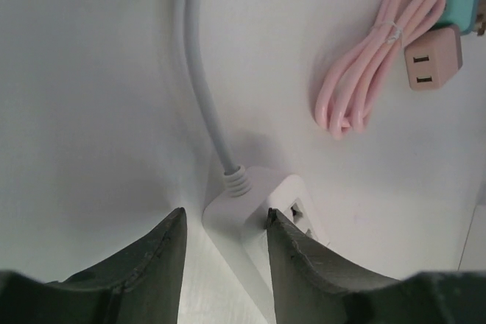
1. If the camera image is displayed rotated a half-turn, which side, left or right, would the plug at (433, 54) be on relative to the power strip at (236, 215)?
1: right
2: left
2
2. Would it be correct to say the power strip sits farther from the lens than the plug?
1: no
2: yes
1
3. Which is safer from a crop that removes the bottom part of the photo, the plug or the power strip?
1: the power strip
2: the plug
2
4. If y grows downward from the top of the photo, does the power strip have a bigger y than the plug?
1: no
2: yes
2
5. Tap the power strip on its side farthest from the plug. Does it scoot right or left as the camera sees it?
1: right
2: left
1
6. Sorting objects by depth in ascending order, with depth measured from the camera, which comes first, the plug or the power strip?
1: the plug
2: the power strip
2
